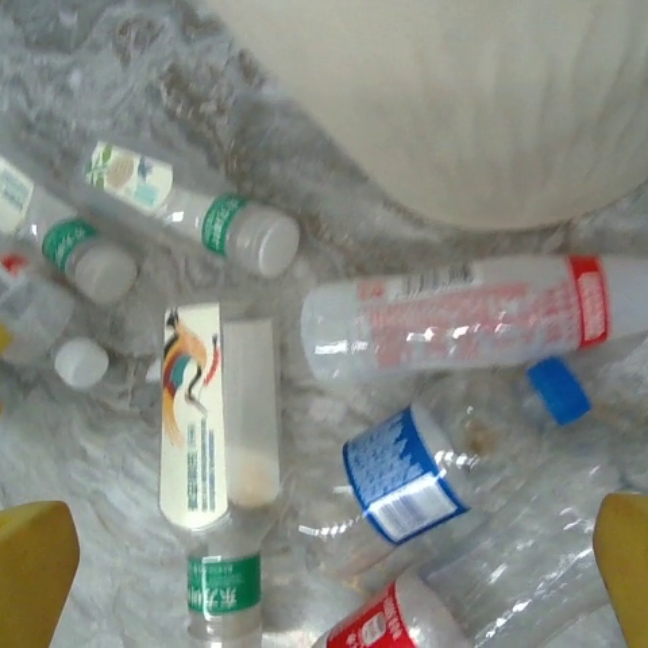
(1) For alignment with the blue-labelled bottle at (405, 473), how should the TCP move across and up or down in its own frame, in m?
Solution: Right by 0.03 meters, down by 0.09 meters.
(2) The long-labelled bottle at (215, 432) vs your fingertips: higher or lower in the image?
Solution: Higher.
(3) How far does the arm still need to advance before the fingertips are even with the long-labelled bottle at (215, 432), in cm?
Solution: ~16 centimeters.
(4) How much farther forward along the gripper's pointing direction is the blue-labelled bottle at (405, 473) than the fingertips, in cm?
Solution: ~12 centimeters.
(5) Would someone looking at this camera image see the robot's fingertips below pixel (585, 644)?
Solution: No.
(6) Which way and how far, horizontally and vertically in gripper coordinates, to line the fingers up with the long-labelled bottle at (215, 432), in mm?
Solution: Left by 61 millimeters, down by 97 millimeters.
